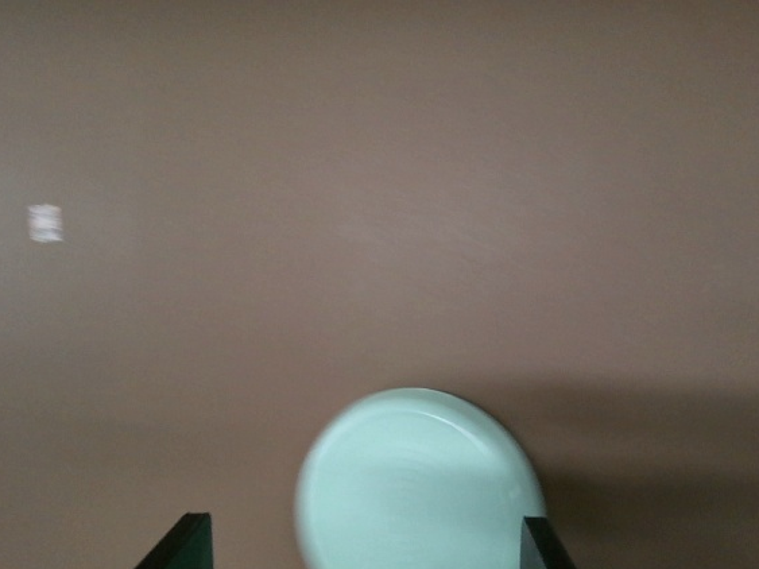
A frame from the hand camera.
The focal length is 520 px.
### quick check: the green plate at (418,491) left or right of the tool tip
Right.

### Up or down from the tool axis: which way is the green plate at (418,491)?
Down.

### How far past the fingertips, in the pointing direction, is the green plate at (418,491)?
About 203 mm.

